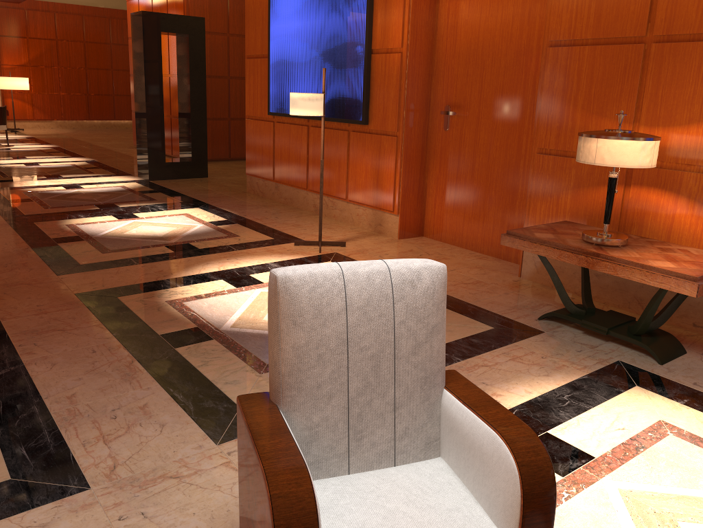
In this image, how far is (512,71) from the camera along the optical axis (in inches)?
209

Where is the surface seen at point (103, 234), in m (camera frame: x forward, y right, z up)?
(6.04, -2.46, 0.05)

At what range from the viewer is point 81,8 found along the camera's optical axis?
61.6 feet

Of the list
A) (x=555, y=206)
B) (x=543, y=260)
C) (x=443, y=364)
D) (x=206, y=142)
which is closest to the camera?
(x=443, y=364)

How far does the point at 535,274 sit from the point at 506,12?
2.29 metres

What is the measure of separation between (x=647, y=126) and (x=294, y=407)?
340cm

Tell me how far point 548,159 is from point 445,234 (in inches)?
66.0

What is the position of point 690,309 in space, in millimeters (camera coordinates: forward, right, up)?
(4033, 2251, -459)

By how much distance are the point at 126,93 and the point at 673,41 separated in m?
19.1

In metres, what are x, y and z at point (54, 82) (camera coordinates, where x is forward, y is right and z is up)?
(18.72, -9.14, 4.84)

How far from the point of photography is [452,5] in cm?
577

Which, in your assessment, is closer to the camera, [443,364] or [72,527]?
[443,364]

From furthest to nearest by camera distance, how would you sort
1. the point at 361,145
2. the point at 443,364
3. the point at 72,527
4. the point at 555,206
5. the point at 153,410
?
1. the point at 361,145
2. the point at 555,206
3. the point at 153,410
4. the point at 72,527
5. the point at 443,364

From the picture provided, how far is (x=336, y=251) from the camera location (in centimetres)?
572

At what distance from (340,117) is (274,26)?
1758mm

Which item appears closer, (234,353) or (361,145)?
(234,353)

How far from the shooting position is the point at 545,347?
145 inches

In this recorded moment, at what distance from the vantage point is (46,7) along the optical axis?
18195 millimetres

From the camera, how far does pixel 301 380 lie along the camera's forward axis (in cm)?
172

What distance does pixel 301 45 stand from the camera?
7.09 metres

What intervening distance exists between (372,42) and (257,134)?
2.62m

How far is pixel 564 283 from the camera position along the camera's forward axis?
4774 mm
